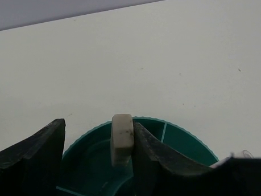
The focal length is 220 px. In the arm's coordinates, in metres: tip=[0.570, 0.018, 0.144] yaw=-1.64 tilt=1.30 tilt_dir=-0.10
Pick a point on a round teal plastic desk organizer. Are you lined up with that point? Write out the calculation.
Round teal plastic desk organizer: pixel (85, 182)
Spot straight below the gripper: (94, 139)
Offset right in the picture ~ -0.006 m
Offset up in the picture ~ -0.031 m
Picture right, in the arm's axes = (cos(yaw), sin(yaw)) = (cos(-1.64), sin(-1.64)) = (-0.069, -0.998)
Picture up, in the arm's axes = (-sin(yaw), cos(yaw)) = (0.998, -0.069)
Move = offset right * picture right + offset up * picture up = -0.006 * (-0.069, -0.998) + (-0.031) * (0.998, -0.069) = (-0.031, 0.008) m
Target = tip + move = (0.570, 0.018) + (-0.031, 0.008) = (0.539, 0.026) m
Length of the move = sqrt((-0.031)**2 + 0.008**2) = 0.032 m
Lined up (within 0.02 m)? 0.032 >= 0.02, so no
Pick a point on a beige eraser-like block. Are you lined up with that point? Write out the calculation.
Beige eraser-like block: pixel (122, 139)
Spot straight below the gripper: (94, 139)
Offset right in the picture ~ 0.014 m
Offset up in the picture ~ -0.014 m
Picture right, in the arm's axes = (cos(yaw), sin(yaw)) = (cos(-1.64), sin(-1.64)) = (-0.069, -0.998)
Picture up, in the arm's axes = (-sin(yaw), cos(yaw)) = (0.998, -0.069)
Move = offset right * picture right + offset up * picture up = 0.014 * (-0.069, -0.998) + (-0.014) * (0.998, -0.069) = (-0.015, -0.013) m
Target = tip + move = (0.570, 0.018) + (-0.015, -0.013) = (0.555, 0.005) m
Length of the move = sqrt((-0.015)**2 + (-0.013)**2) = 0.01985 m
Lined up (within 0.02 m)? 0.01985 < 0.02, so yes
